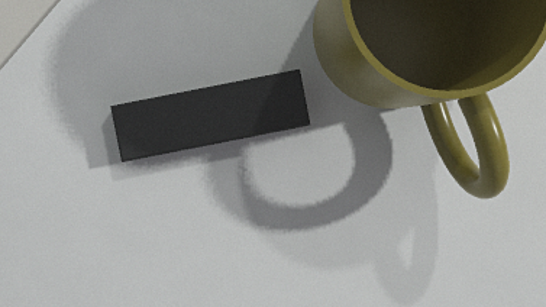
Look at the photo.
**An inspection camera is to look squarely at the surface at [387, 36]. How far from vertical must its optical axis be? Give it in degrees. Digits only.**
0

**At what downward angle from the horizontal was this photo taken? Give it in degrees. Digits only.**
84

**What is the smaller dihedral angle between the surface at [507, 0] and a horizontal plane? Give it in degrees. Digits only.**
88

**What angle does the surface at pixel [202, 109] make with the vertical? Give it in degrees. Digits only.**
90

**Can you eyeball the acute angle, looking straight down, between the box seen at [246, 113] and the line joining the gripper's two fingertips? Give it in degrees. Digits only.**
10

